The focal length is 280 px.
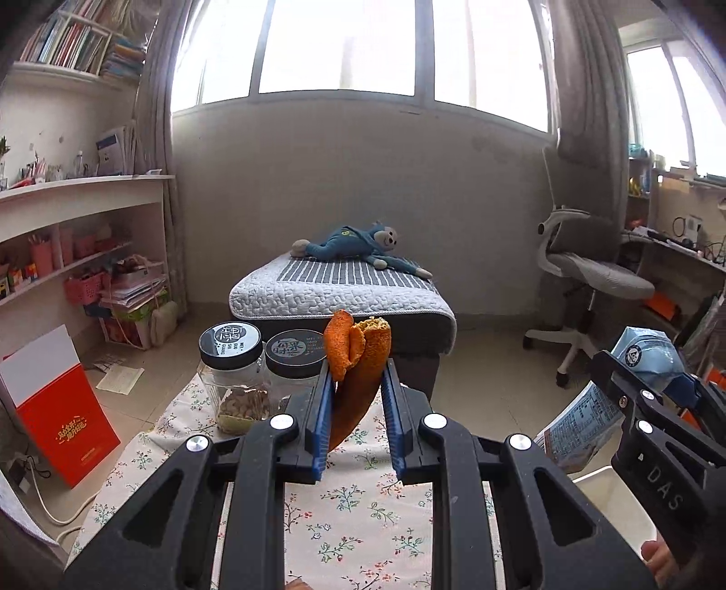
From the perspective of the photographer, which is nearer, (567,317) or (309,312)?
(309,312)

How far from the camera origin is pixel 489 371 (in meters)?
1.018

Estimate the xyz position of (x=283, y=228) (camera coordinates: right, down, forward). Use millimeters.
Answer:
(-326, -314, 1177)

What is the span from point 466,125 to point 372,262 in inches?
32.08

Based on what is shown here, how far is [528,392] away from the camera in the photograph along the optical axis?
87.3cm

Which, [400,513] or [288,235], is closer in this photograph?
[400,513]

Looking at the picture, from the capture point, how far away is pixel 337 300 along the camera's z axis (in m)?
0.648

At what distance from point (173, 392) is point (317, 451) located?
0.978 m

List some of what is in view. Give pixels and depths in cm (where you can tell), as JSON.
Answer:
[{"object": "blue plush monkey", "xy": [354, 241], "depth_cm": 92.0}, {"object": "white floral-print cloth", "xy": [354, 522], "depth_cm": 26.4}, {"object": "grey quilted bed", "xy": [340, 291], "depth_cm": 66.8}, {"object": "carton", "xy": [645, 354]}]

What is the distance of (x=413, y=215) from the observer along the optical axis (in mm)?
1167

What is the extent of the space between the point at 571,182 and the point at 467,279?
740 mm

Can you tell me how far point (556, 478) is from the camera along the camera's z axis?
0.160ft

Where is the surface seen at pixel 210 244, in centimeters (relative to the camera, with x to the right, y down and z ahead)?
(-70.0, -26.4, 118.6)

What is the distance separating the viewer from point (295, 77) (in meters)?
0.954

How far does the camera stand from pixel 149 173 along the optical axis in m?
0.814

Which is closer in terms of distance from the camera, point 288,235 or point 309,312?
point 309,312

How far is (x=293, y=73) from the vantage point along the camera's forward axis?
0.945 metres

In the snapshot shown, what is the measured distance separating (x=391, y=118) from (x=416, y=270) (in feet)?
2.361
